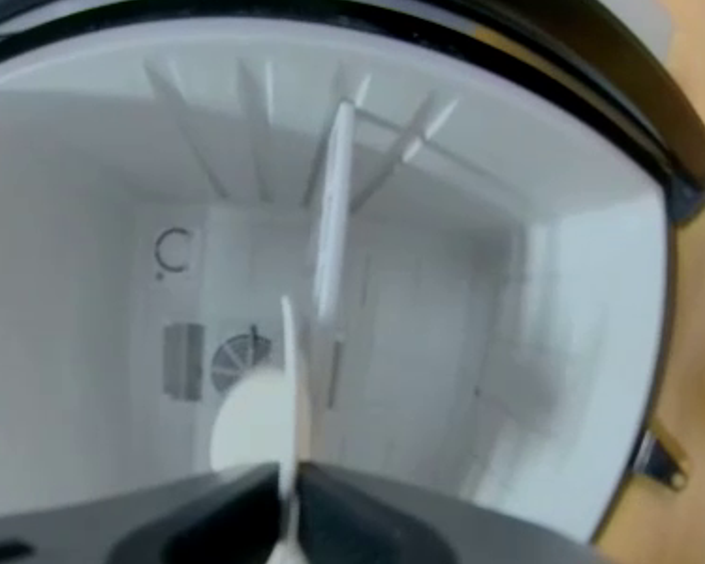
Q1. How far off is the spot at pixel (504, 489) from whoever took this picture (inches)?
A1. 8.3 in or so.

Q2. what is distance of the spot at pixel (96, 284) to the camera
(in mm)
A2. Its depth is about 173 mm.

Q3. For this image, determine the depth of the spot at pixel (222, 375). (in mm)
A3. 252 mm.

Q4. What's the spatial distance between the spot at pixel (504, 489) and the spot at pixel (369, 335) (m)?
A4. Roughly 0.199 m.

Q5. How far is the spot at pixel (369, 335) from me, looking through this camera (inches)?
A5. Around 11.6 in.

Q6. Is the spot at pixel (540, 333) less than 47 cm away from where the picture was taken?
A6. yes

